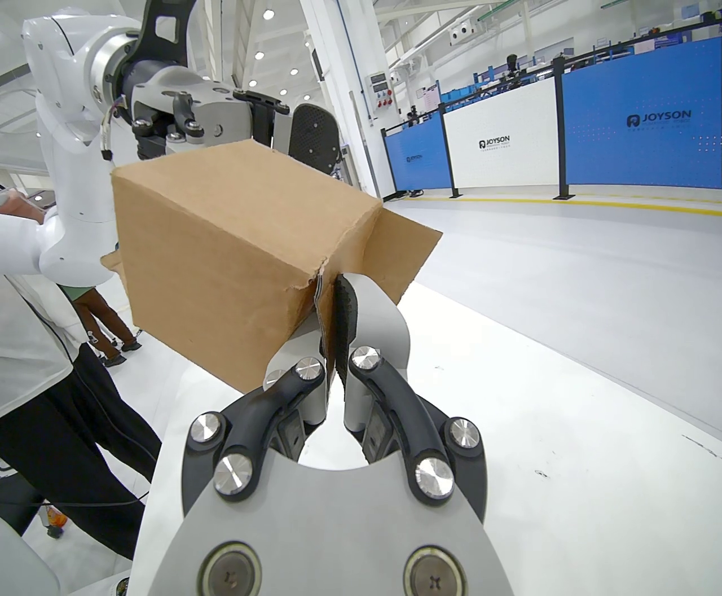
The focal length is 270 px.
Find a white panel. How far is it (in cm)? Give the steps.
Pixel: (496, 165)
Endpoints: (498, 94), (505, 186)
Size in the image = √((505 - 498)² + (186 - 94)²) = 92 px
Physical size ≈ 93.8 cm
Depth = focal length · physical size / size in the image = 270 · 93.8 / 92 = 275.3 cm
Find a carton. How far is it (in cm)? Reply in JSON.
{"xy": [225, 248], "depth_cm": 9.2}
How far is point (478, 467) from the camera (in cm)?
6.2
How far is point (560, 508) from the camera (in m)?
0.216
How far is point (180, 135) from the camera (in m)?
0.156
